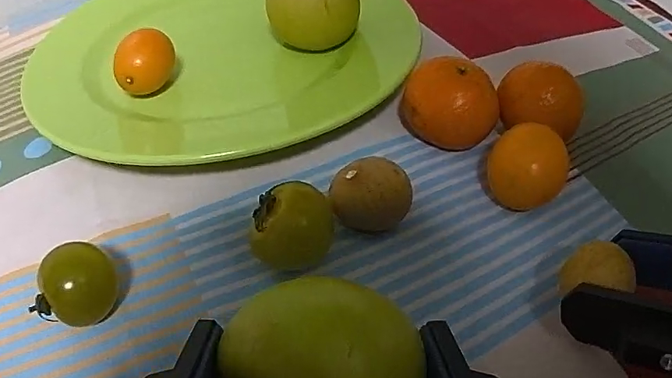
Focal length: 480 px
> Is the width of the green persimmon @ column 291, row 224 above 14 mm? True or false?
true
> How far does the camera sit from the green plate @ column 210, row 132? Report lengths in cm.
18.9 cm
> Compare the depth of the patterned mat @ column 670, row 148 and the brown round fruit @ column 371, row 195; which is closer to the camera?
the brown round fruit
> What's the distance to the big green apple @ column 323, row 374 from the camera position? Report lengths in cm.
8.9 cm
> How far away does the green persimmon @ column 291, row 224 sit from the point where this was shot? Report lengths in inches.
5.8 in
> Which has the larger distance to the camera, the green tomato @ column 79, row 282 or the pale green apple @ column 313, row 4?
the pale green apple
